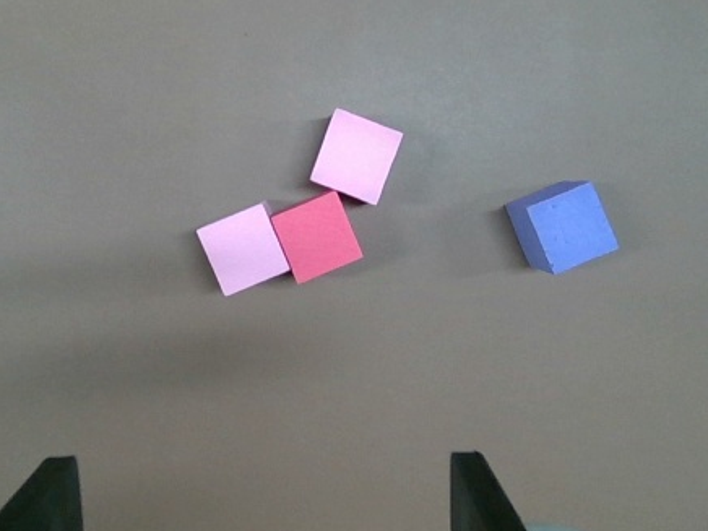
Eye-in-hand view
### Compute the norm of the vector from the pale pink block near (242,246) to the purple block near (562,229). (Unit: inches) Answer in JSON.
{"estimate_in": 10.3}

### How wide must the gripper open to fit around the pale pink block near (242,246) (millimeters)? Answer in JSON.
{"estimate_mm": 56}

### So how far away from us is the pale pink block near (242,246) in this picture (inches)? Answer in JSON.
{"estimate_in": 20.3}

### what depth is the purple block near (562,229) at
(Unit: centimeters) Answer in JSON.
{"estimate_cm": 51.4}

